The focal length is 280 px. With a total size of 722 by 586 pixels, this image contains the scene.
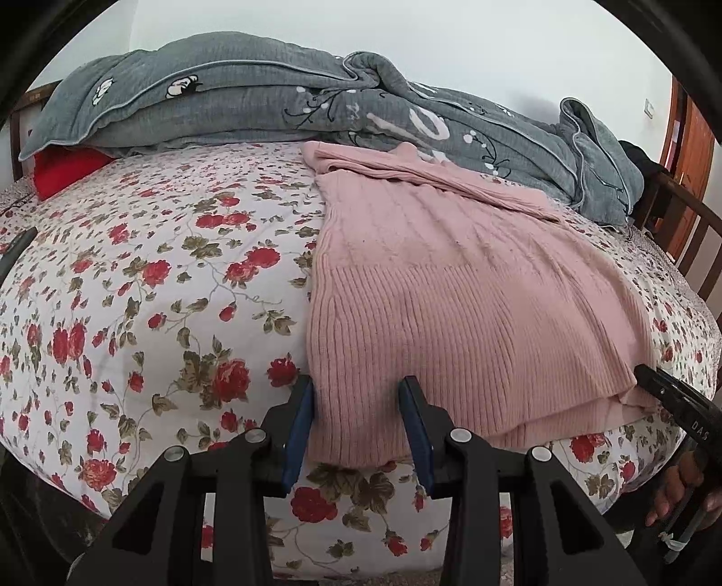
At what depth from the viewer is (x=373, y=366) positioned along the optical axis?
0.114 meters

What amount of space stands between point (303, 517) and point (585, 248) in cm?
35.9

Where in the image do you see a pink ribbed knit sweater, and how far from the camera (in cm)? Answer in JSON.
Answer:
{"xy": [451, 289], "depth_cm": 14.3}

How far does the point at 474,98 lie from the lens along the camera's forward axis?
0.604 metres

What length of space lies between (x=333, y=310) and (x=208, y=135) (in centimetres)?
56.9

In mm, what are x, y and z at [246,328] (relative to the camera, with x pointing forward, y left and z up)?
(122, 51, -7)

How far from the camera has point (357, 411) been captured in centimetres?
10.8

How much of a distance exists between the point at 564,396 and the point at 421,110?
0.564m

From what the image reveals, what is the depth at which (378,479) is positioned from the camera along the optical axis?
106 mm

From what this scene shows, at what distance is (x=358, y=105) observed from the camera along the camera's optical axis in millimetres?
423

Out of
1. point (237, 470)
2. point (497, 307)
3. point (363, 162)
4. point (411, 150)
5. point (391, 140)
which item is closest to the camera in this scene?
point (237, 470)

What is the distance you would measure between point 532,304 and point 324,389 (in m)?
0.128

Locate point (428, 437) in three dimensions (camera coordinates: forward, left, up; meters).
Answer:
(0.076, -0.022, -0.038)

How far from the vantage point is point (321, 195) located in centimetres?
23.9

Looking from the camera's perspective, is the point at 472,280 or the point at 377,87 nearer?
the point at 472,280

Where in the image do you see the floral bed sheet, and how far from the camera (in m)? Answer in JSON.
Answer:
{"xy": [157, 292], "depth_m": 0.125}

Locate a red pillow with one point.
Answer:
(67, 171)

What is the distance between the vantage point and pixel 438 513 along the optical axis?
9.6 cm

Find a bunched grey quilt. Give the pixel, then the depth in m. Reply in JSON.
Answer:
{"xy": [271, 104], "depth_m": 0.401}

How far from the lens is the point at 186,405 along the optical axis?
0.108m

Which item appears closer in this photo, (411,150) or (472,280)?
(472,280)
